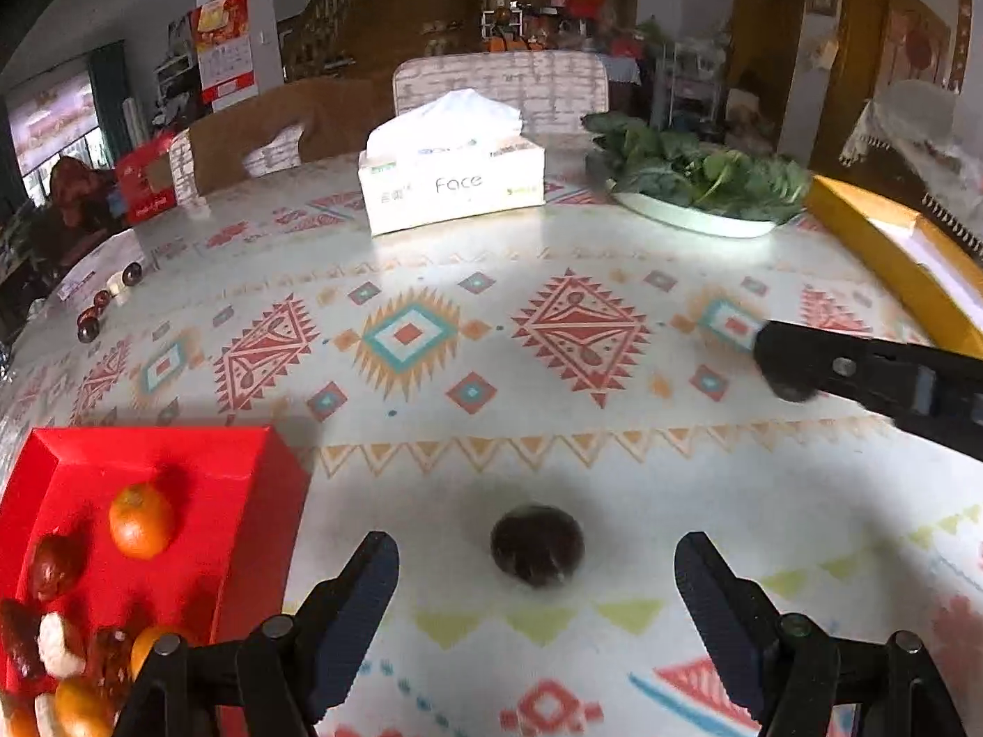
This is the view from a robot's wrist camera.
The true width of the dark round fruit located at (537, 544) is 2.8 centimetres.
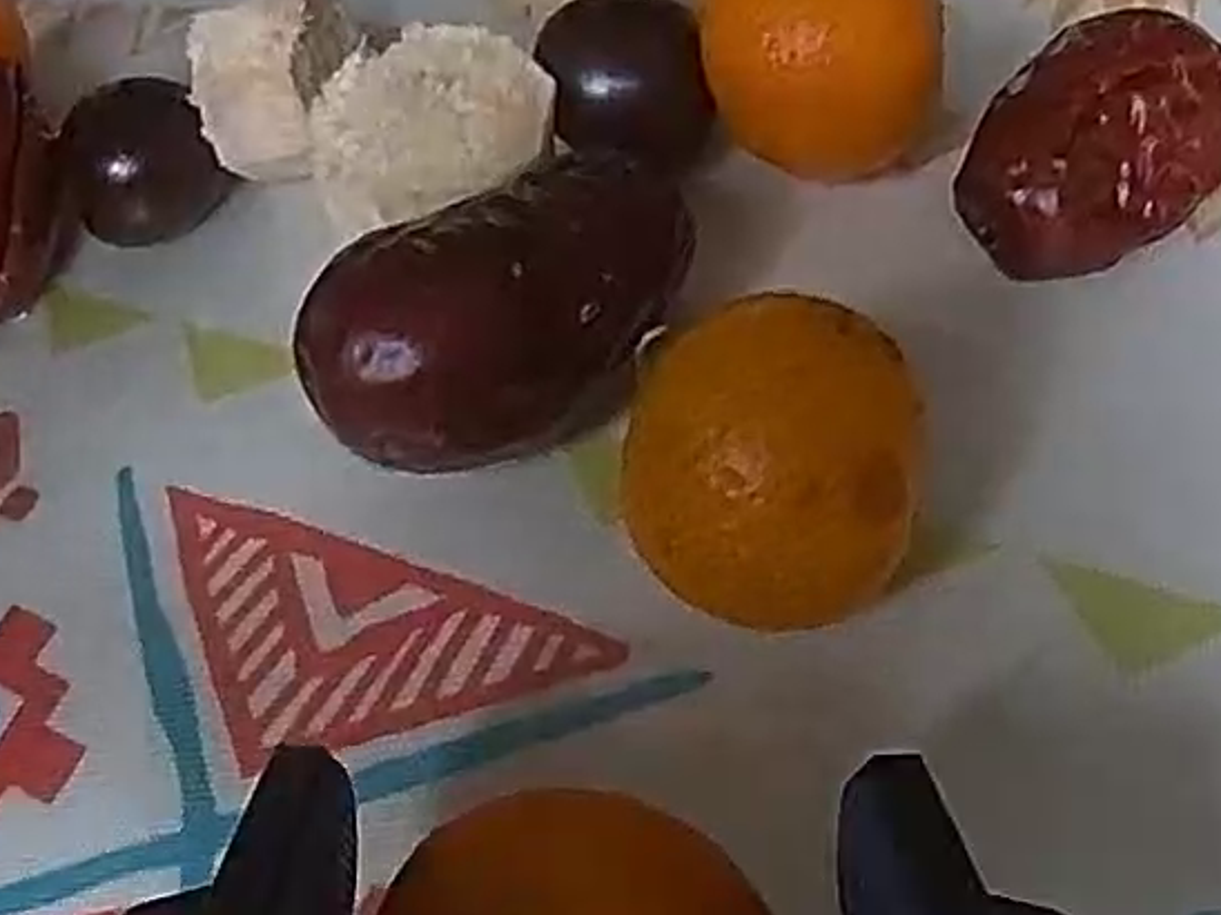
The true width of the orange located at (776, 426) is 2.8 centimetres.
